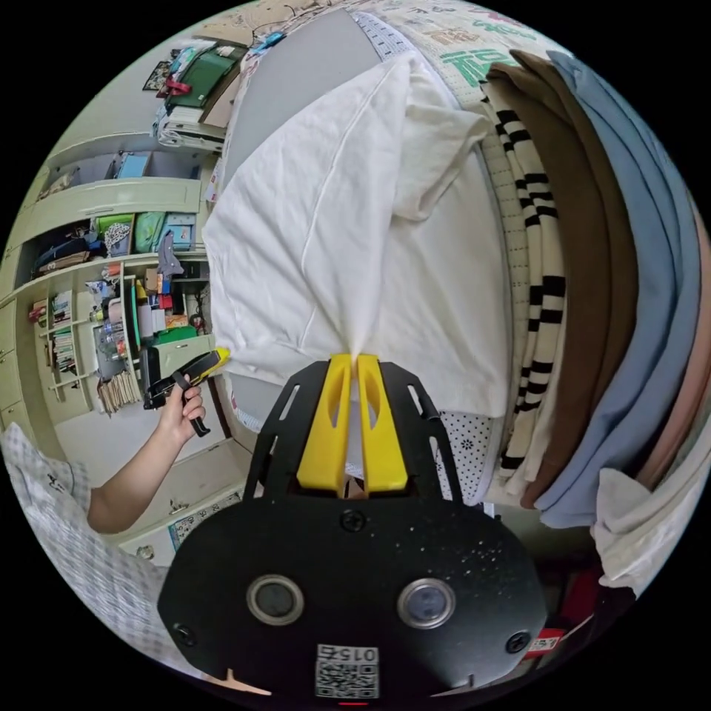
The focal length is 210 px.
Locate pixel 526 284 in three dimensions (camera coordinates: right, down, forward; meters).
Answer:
(0.127, -0.058, 0.120)

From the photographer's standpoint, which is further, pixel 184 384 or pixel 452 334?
pixel 184 384

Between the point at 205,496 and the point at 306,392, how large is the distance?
2254 millimetres

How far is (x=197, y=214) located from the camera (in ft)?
4.452

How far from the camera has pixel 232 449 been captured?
2189 millimetres

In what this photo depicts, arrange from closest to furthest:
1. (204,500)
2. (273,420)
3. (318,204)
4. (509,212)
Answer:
(273,420) → (509,212) → (318,204) → (204,500)

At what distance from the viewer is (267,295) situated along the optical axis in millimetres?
262

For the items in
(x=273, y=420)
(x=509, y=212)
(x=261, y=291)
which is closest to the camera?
(x=273, y=420)

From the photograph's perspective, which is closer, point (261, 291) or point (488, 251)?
point (488, 251)

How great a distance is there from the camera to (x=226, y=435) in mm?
2428

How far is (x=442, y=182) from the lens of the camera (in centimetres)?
12.1

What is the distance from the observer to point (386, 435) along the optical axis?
7.3 centimetres

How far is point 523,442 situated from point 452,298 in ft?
0.438

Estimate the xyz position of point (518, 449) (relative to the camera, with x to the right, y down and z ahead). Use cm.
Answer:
(13.8, 7.4, 13.7)

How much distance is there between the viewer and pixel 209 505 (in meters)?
1.242

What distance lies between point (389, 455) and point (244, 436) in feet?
8.168

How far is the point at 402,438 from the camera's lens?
72 mm

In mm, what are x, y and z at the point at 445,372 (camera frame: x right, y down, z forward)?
(72, 9, 161)

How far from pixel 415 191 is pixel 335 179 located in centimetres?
8.8

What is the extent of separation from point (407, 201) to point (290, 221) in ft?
0.470

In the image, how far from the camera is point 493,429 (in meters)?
0.148

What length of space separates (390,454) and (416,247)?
15.4 cm

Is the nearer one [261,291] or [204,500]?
[261,291]
